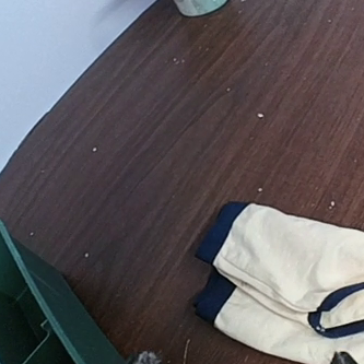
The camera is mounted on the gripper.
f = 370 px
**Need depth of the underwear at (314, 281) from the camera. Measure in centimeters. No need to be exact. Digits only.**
22

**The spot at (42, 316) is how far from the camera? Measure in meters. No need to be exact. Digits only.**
0.30

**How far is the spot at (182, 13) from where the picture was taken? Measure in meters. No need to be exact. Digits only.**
0.48

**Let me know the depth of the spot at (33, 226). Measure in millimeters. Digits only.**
365

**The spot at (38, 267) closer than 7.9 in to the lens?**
Nope

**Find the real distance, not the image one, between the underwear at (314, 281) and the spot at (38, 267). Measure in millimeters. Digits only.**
199

